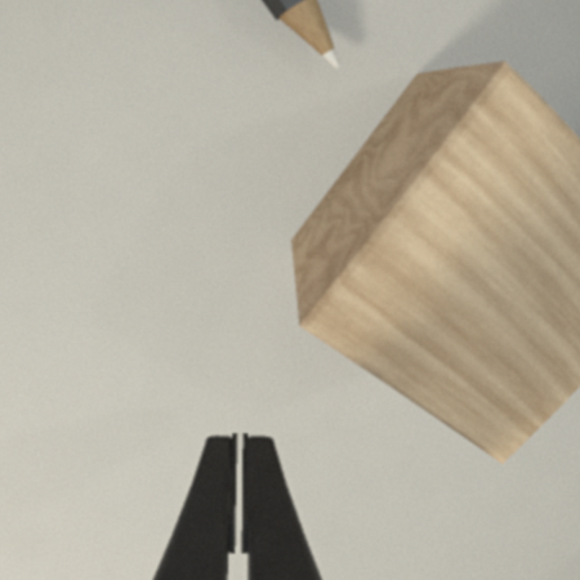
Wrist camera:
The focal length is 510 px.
Give the end-effector-frame move to the block at (x=476, y=257), all three parts. Roughly is fine.

33 millimetres to the right, 52 millimetres up and 26 millimetres back

by how far is the point at (x=530, y=74) above or below the gripper axis in the wrist cam image
Roughly is fine.

83 millimetres up

Project the fingertip-to-point at (x=530, y=74) vector onto the approach axis: how long is it? Roughly is fine.

19 millimetres

In image terms, is the point at (x=530, y=74) left of the end effector?

No

